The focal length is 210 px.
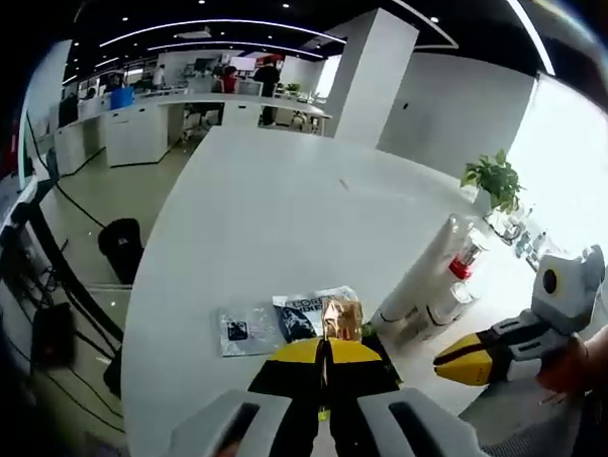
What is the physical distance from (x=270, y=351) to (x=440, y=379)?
9.24 inches

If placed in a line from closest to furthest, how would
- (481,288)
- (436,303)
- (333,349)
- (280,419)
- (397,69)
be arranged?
1. (280,419)
2. (333,349)
3. (436,303)
4. (481,288)
5. (397,69)

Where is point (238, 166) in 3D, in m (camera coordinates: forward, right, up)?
(0.551, -0.180, 0.171)

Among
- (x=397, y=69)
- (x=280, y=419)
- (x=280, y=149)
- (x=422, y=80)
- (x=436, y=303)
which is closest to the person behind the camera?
(x=280, y=419)

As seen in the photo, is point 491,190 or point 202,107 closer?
point 491,190

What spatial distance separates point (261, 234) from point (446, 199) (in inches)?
33.83

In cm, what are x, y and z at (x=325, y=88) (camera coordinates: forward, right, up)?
(412.2, 43.0, 322.0)

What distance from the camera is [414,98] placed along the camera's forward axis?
8.540 feet

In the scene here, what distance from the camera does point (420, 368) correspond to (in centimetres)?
20.6

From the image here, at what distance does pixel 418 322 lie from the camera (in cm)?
19.8

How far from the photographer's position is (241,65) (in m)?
3.415

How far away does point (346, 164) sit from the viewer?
30.08 inches

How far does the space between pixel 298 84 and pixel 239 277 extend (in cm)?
528.9

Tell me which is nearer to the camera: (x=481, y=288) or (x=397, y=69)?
(x=481, y=288)

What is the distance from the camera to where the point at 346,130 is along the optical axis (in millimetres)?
2545

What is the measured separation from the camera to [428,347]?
233 millimetres

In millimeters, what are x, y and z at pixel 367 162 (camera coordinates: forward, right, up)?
(858, 266, 287)

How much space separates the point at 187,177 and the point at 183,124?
309.1cm

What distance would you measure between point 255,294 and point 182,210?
0.228m

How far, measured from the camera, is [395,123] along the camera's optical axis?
9.988 feet

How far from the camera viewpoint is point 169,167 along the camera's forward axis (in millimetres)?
2004

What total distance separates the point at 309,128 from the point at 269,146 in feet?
11.737

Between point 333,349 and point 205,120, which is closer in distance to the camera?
point 333,349
